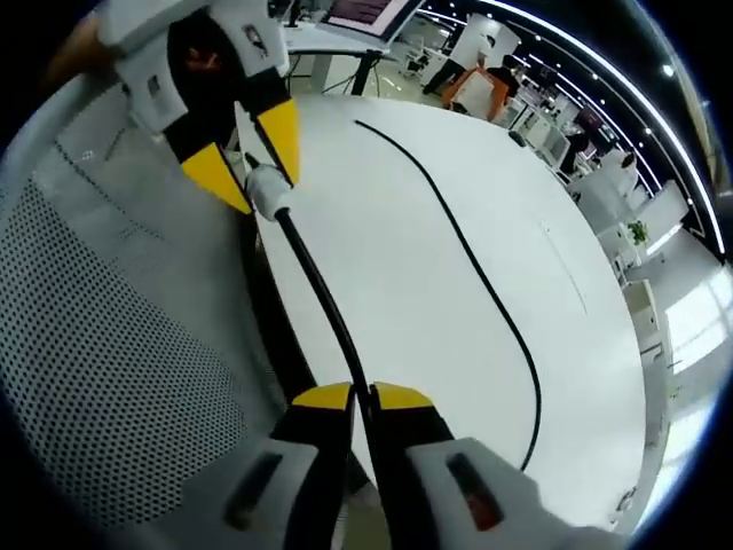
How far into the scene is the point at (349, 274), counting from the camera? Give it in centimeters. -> 25.3
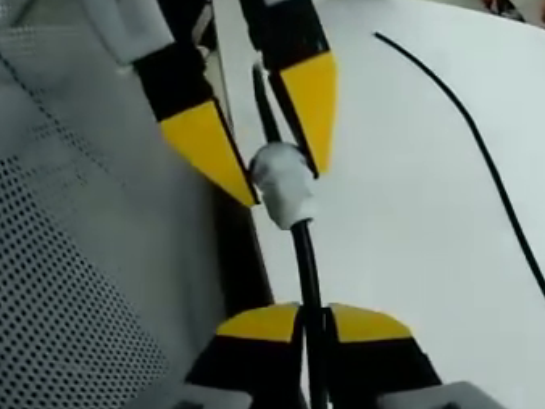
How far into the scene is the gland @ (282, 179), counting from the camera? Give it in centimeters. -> 12.1
